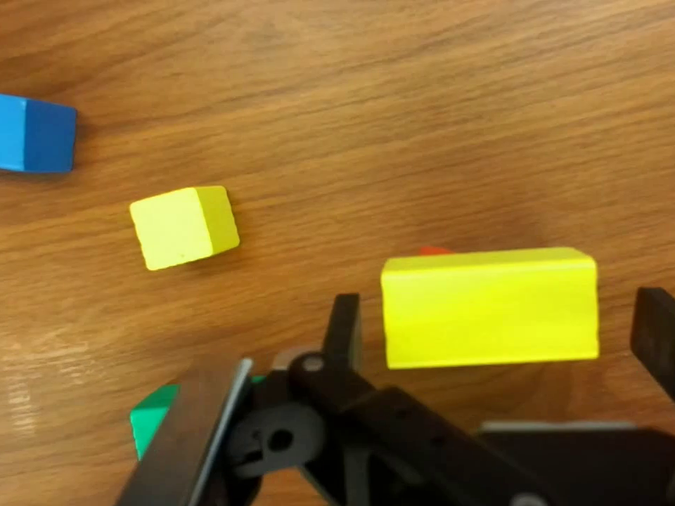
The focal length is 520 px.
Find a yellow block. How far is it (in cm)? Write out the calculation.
Location: (489, 308)
Edge pixels: (382, 313), (597, 302)
Size in the image = √((597 − 382)² + (313 − 302)²) = 215 px
Actual size ≈ 6.5 cm
Distance = focal length × actual size / size in the image = 520 × 6.5 / 215 = 15.7 cm
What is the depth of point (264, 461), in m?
0.113
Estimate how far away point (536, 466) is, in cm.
8.5
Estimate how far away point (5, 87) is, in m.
0.233
